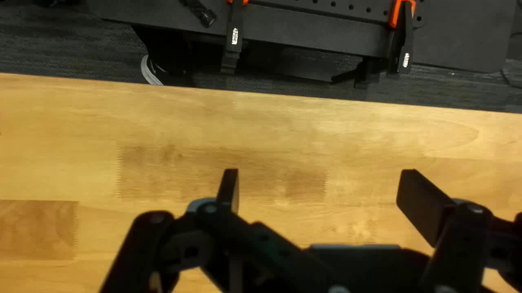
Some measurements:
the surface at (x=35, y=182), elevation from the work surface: 0.0 centimetres
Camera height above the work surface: 40.0 centimetres
